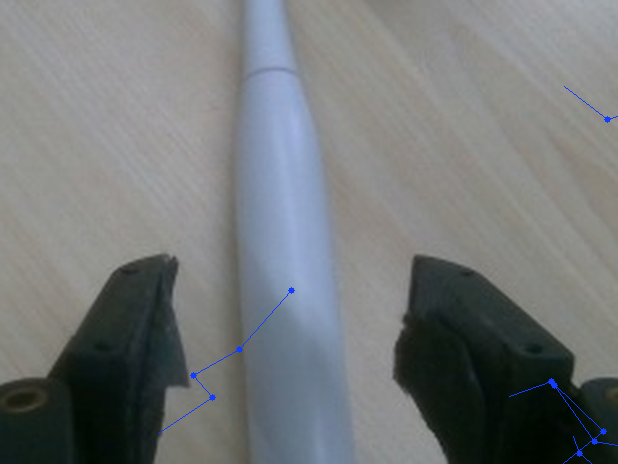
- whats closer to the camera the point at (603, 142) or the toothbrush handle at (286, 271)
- The toothbrush handle at (286, 271).
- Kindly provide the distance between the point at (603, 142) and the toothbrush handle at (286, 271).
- 12.3 centimeters.
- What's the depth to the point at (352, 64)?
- 18.7 centimeters.
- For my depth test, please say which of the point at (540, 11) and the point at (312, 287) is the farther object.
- The point at (540, 11).
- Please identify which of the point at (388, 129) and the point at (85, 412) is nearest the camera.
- The point at (85, 412).
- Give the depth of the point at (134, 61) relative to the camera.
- 16.9 centimeters.
